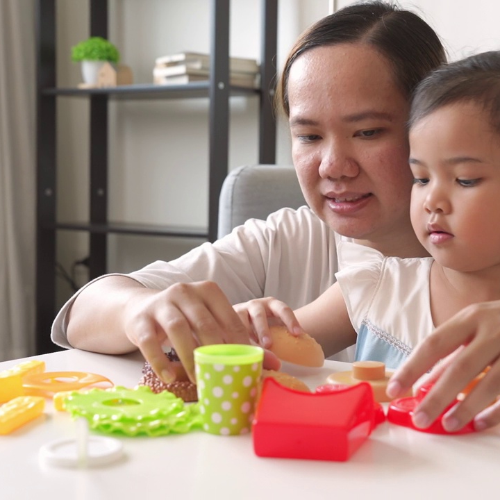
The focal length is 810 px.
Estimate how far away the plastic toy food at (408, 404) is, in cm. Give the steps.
Opposite edges: (388, 406), (475, 428)
Real size ≈ 7.0 cm
Size in the image = √((475 − 388)² + (428 − 406)²) = 90 px
Depth = focal length × real size ÷ size in the image = 810 × 7.0 ÷ 90 = 63.0 cm
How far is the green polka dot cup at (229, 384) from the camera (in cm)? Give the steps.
Opposite edges: (227, 344), (227, 435)
Real size ≈ 6.8 cm
Size in the image = 435 − 344 = 91 px
Depth = focal length × real size ÷ size in the image = 810 × 6.8 ÷ 91 = 60.5 cm
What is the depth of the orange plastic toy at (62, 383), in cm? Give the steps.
Opposite edges: (22, 386), (110, 380)
Real size ≈ 7.9 cm
Size in the image = √((110 − 22)² + (386 − 380)²) = 88 px
Depth = focal length × real size ÷ size in the image = 810 × 7.9 ÷ 88 = 72.7 cm
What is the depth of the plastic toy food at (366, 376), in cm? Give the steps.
Opposite edges: (320, 385), (391, 400)
Real size ≈ 6.5 cm
Size in the image = √((391 − 320)² + (400 − 385)²) = 73 px
Depth = focal length × real size ÷ size in the image = 810 × 6.5 ÷ 73 = 72.1 cm
